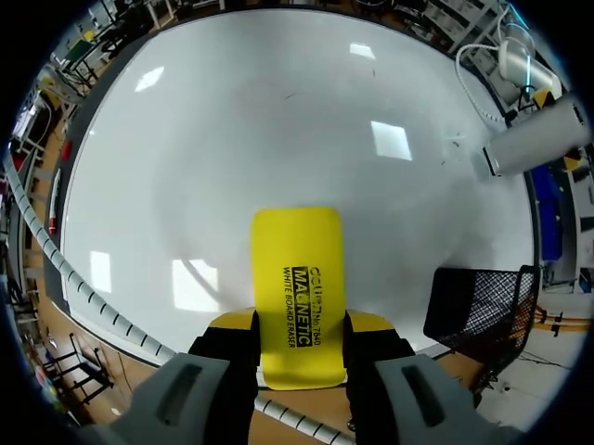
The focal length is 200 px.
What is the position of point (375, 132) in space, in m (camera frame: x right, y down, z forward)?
(0.073, -0.095, 0.169)

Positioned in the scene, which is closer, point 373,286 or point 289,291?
point 289,291

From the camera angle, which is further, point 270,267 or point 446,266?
point 446,266

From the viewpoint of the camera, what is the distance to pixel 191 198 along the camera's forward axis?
14.4 cm

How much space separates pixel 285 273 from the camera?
0.091 m

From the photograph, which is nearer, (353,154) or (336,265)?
(336,265)

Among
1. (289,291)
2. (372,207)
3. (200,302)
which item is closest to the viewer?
(289,291)

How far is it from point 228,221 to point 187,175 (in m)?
0.060

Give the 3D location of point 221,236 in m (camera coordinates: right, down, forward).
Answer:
(-0.062, 0.008, 0.143)

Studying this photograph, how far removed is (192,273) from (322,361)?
0.381 ft

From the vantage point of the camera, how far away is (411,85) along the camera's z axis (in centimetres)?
19.1

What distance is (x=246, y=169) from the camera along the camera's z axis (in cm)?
15.2

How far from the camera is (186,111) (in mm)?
154

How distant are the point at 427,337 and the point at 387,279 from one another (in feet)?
0.299

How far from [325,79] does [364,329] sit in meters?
0.235

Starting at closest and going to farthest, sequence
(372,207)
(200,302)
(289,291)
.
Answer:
(289,291) < (200,302) < (372,207)

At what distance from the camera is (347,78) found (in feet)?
0.586

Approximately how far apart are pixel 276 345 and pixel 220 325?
3.0 centimetres

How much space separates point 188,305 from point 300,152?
0.523 feet

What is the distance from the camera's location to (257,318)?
0.292 ft

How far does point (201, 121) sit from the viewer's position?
0.506ft

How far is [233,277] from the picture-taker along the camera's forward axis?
140 mm

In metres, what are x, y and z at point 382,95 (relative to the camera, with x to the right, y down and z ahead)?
(0.096, -0.156, 0.179)
